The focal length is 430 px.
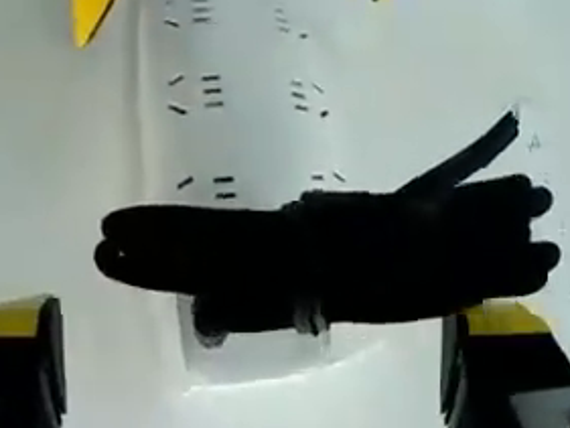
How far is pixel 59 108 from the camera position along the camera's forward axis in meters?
0.176

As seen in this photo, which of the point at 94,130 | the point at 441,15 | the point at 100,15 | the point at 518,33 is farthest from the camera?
the point at 518,33

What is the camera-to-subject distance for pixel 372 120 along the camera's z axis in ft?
0.820

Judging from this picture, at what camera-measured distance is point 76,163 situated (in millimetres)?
174

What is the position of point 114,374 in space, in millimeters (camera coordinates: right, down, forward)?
(-67, 69, 159)

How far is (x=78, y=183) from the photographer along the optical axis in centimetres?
17.3

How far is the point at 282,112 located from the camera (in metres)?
0.180

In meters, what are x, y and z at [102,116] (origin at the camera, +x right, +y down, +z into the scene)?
(-0.085, -0.043, 0.185)

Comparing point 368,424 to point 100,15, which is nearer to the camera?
point 100,15

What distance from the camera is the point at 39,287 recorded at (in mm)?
155

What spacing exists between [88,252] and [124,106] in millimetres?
72

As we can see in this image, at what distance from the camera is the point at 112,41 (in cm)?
19.6

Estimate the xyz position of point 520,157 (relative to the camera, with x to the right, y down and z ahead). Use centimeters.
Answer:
(18.8, -3.6, 30.5)

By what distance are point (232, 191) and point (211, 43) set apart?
7.3 cm

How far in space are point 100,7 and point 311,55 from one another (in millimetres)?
107

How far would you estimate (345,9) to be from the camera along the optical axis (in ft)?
0.897

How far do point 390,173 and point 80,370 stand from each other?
0.190 metres

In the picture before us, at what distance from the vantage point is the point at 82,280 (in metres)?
0.164

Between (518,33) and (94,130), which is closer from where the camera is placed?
(94,130)

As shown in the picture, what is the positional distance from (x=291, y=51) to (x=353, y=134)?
0.220ft

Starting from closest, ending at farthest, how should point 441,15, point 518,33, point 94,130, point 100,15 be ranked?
1. point 100,15
2. point 94,130
3. point 441,15
4. point 518,33

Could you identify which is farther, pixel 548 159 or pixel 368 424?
pixel 548 159

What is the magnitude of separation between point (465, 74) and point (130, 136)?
25.7 cm
